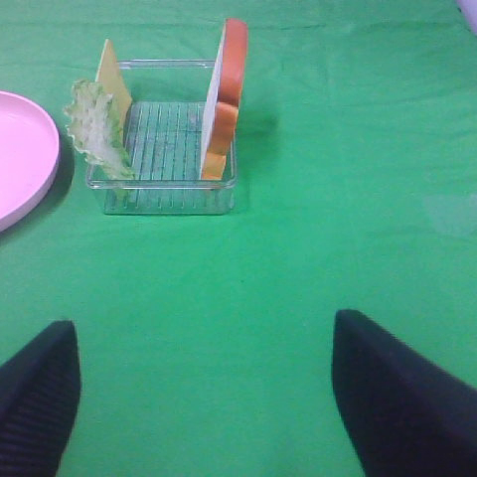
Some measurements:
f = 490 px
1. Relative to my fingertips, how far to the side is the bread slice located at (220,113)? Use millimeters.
right by 25
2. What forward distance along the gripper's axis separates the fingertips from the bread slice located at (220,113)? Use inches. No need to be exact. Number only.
13
